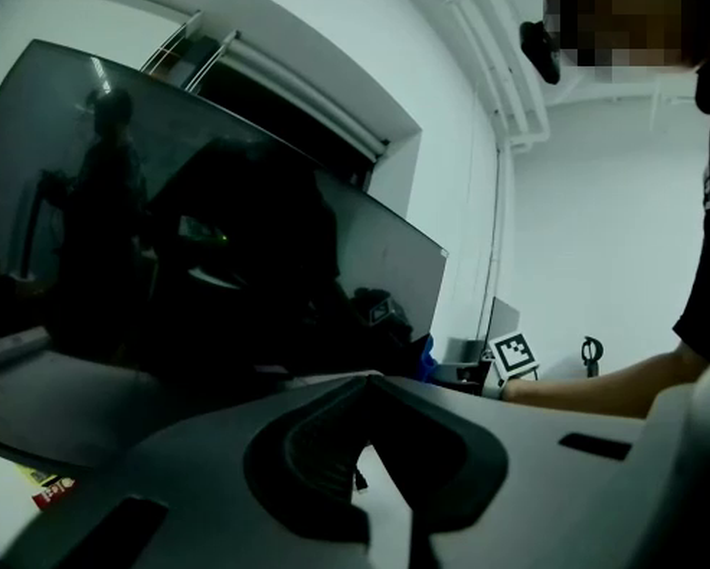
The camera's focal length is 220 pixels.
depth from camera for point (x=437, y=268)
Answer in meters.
0.367

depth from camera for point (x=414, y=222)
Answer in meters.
0.712

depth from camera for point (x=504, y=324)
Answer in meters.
0.929

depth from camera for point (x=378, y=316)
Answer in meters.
0.286

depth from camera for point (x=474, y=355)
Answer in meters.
0.903

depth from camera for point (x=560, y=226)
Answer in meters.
1.286

